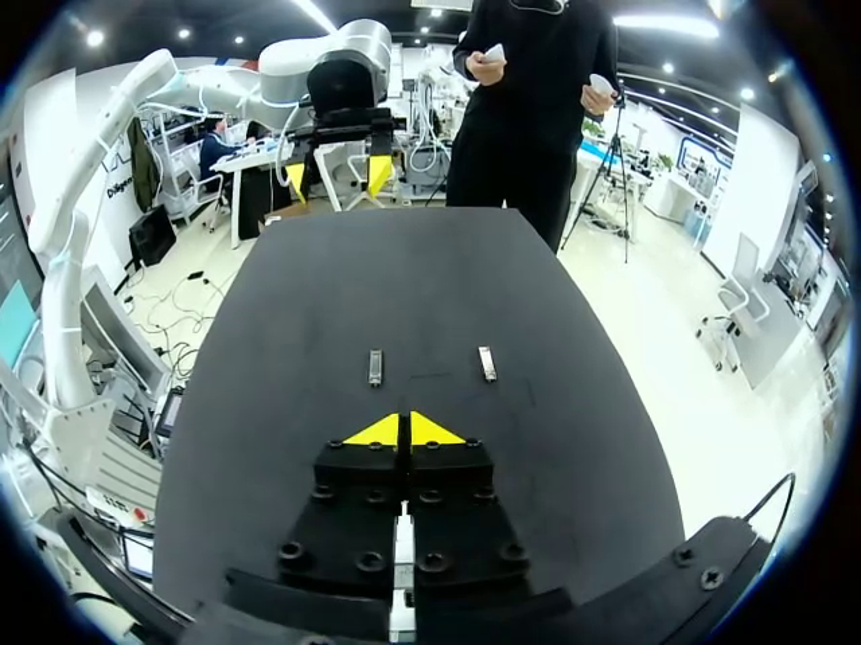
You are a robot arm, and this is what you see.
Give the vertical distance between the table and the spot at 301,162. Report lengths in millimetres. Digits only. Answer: 241
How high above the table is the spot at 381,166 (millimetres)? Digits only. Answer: 233
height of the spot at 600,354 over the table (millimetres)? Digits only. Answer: 0
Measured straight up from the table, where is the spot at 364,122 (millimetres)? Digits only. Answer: 270
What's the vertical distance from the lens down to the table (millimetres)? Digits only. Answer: 305
